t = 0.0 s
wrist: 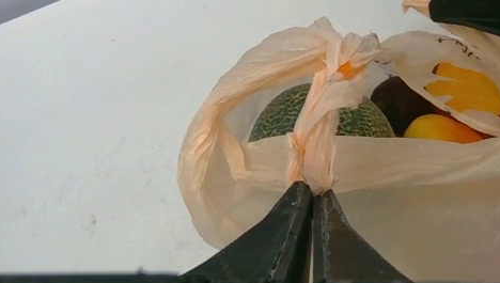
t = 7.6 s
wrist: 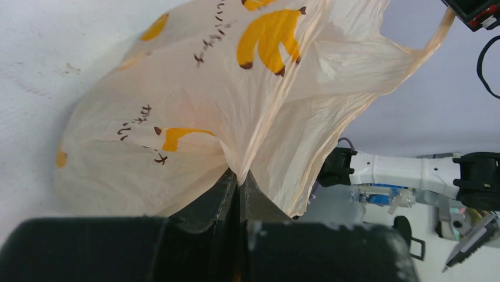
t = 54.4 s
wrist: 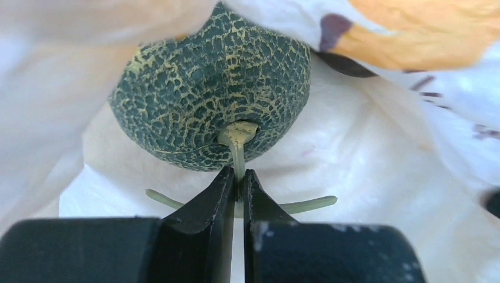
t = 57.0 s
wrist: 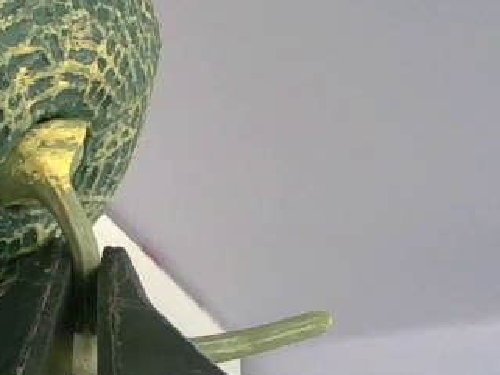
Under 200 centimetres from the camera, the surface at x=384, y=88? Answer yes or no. yes
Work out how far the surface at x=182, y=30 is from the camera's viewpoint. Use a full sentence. Seen from the camera, the surface at x=182, y=30 lies at a depth of 58.1 centimetres.
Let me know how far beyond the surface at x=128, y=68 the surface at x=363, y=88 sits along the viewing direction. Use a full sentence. Along the optical axis, the surface at x=363, y=88 lies beyond the surface at x=128, y=68 by 52.6 centimetres.
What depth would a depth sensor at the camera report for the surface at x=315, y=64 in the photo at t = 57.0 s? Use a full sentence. The distance from the camera to the surface at x=315, y=64 in the photo at t = 57.0 s is 62.6 centimetres.
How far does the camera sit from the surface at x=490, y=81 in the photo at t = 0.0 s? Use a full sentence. The depth of the surface at x=490, y=81 in the photo at t = 0.0 s is 25.5 centimetres.
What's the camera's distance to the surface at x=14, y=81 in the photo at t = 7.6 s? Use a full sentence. The estimated depth of the surface at x=14, y=81 in the photo at t = 7.6 s from the camera is 25.9 centimetres.
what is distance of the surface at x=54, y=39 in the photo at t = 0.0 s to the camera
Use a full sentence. Judging by eye, the surface at x=54, y=39 in the photo at t = 0.0 s is 56.7 centimetres from the camera.
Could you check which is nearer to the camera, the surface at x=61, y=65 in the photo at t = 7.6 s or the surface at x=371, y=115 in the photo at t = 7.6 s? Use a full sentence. Of the surface at x=61, y=65 in the photo at t = 7.6 s and the surface at x=371, y=115 in the photo at t = 7.6 s, nearest the camera position is the surface at x=61, y=65 in the photo at t = 7.6 s.
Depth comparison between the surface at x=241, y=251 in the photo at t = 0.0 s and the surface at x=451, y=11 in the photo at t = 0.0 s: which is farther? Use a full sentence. Of the surface at x=241, y=251 in the photo at t = 0.0 s and the surface at x=451, y=11 in the photo at t = 0.0 s, the one farther from the camera is the surface at x=451, y=11 in the photo at t = 0.0 s.
